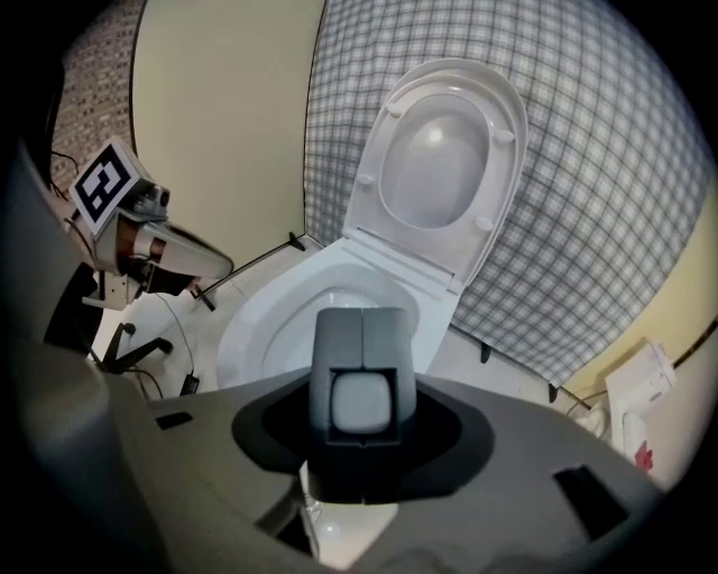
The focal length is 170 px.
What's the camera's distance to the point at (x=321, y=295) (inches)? 18 inches.
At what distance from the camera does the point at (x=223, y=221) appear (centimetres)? 71 centimetres.
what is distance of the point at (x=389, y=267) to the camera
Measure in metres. 0.43 metres.
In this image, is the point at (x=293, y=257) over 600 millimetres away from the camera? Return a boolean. True
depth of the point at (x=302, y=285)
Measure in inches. 15 inches.
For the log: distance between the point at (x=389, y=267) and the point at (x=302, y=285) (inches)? 9 inches.
